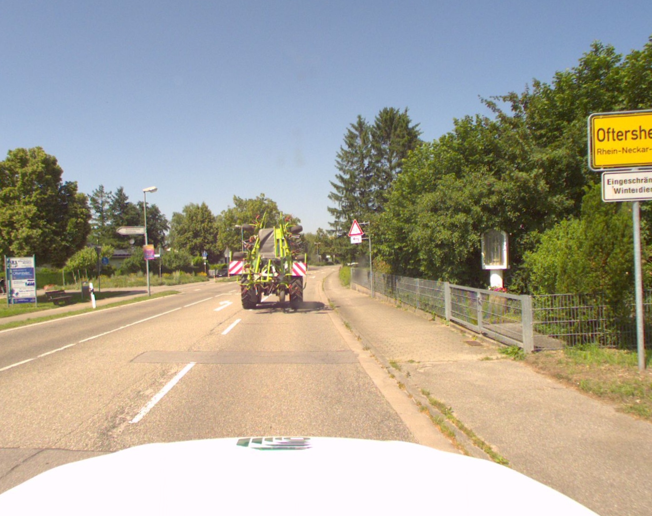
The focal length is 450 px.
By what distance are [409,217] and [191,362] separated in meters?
7.57

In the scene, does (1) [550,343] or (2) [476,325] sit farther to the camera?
(2) [476,325]

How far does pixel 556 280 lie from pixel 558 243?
98cm

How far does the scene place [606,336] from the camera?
7.52m

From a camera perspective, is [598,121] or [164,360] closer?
[598,121]

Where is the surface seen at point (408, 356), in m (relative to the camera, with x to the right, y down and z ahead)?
(1.32, 1.61, 7.73)

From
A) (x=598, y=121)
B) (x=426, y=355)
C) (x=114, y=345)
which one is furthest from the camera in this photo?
(x=114, y=345)

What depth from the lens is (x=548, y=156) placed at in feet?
34.3

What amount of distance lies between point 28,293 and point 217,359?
2005cm

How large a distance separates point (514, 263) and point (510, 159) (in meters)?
2.68

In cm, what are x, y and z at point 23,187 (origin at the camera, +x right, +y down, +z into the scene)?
(-1824, -421, 2525)

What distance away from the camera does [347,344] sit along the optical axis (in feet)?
29.9

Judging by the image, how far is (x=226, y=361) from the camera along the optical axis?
24.3 ft

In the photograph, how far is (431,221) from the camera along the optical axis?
38.4ft

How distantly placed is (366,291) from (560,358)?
16.6m

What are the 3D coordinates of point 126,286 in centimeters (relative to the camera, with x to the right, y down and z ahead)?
(-1866, 261, 4021)

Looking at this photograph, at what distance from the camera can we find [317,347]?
28.9 feet

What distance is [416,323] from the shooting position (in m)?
11.6

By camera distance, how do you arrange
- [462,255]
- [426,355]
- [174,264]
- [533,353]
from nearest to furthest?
1. [533,353]
2. [426,355]
3. [462,255]
4. [174,264]

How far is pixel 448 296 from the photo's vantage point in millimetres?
11058

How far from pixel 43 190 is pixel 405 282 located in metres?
22.6

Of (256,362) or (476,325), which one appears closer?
(256,362)

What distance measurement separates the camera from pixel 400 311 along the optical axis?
47.6 feet
